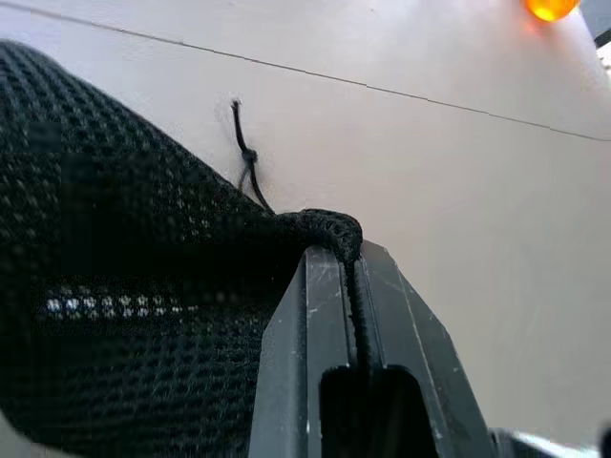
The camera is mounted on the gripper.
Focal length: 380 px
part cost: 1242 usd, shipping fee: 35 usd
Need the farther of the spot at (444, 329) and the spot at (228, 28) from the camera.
The spot at (228, 28) lies farther out.
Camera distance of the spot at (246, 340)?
Maybe 3.5 in.
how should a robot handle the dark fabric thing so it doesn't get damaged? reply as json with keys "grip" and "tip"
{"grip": "gentle pinch on the edge", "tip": "lift slowly and don't let it snag"}
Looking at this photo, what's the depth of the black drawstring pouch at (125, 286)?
I'd say 3.6 in.
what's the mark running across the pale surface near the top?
a thin dark line
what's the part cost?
1242 usd
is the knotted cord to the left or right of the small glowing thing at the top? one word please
left
